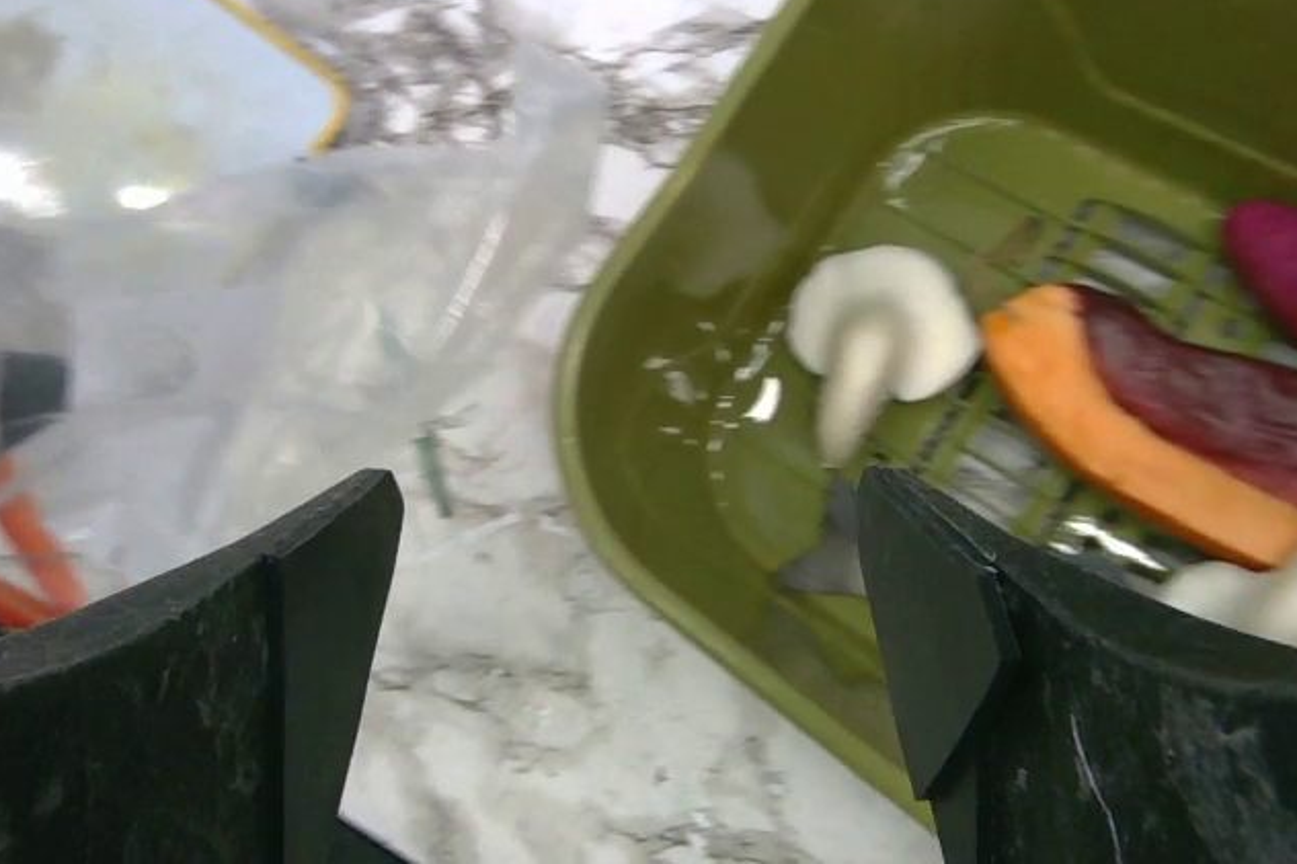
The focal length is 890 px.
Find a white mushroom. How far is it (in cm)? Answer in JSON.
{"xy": [883, 329], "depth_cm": 36.9}
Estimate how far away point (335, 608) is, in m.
0.12
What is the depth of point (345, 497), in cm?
12.8
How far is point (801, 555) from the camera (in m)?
0.39
